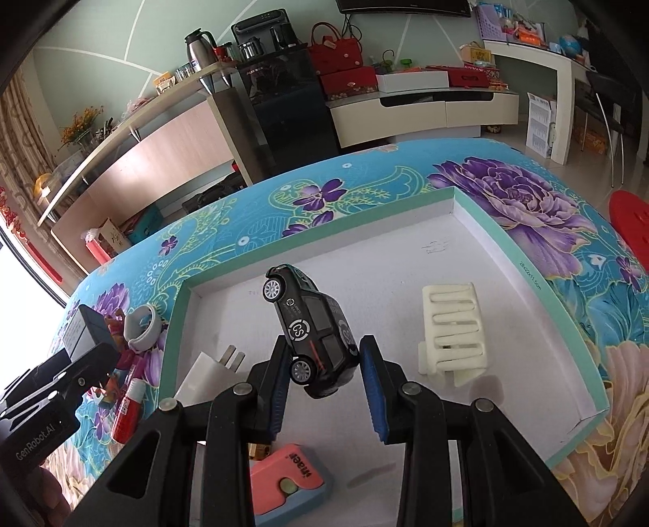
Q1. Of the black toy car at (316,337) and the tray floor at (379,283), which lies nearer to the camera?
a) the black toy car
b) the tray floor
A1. a

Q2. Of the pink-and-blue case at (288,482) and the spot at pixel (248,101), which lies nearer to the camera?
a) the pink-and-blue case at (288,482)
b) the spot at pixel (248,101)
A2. a

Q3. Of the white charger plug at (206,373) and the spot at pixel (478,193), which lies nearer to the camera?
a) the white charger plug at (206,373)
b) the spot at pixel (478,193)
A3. a

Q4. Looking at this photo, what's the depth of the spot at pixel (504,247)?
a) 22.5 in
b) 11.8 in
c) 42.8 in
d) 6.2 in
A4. d

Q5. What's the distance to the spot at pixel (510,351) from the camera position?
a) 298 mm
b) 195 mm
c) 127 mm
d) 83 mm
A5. c

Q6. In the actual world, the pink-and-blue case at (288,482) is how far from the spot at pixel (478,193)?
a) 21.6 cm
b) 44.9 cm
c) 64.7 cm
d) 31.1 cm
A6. d

